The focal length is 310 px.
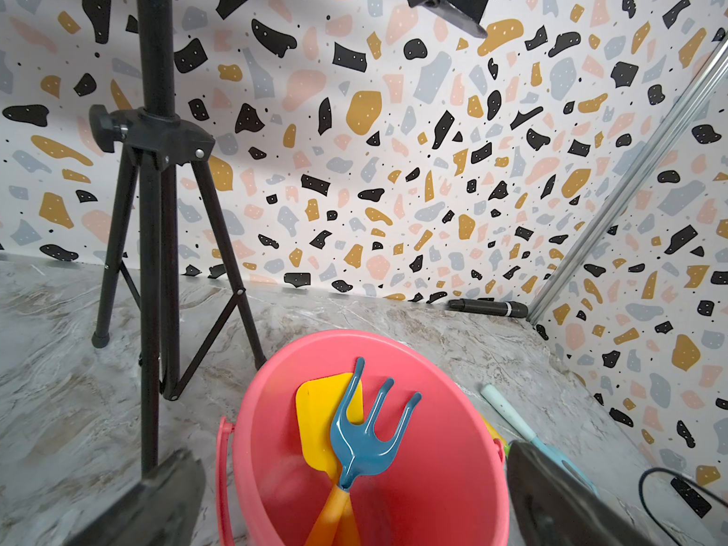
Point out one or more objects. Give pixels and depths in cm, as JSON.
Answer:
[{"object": "yellow shovel", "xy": [315, 418], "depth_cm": 30.7}, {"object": "blue rake", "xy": [364, 434], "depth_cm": 30.8}]

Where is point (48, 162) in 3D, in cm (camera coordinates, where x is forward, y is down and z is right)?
(44.2, -14.8, -45.1)

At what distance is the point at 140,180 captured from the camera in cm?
21.7

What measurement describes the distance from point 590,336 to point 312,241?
26.78 inches

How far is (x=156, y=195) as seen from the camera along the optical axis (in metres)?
0.22

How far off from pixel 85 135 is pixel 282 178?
273 millimetres

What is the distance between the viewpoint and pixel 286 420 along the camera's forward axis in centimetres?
30.0

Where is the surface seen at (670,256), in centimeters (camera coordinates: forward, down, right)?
(64.6, -3.1, 60.9)

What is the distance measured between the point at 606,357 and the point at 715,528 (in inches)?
11.64

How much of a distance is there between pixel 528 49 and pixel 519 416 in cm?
56.9

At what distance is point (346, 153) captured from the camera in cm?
54.5

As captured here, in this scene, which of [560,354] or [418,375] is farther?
[560,354]

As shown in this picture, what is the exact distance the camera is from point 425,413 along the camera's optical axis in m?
0.32

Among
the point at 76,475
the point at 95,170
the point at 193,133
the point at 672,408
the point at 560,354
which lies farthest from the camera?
the point at 560,354

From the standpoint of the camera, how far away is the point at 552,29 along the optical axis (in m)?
0.54

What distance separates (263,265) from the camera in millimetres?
610

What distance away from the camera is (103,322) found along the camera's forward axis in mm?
367

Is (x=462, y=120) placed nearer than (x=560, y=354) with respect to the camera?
Yes
